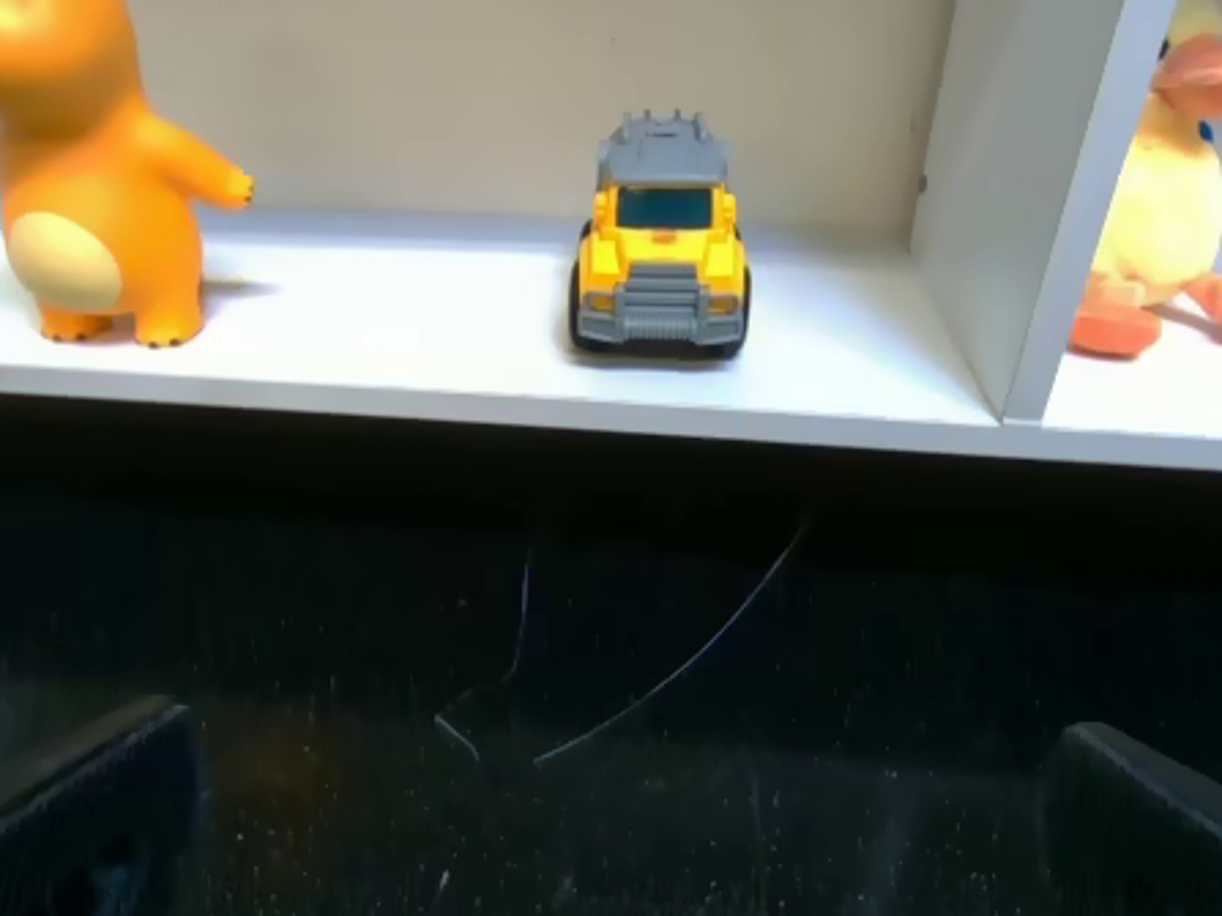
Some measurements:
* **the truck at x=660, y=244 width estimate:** 0.054 m
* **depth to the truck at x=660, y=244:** 0.290 m
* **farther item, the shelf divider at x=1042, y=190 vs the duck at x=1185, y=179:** the duck
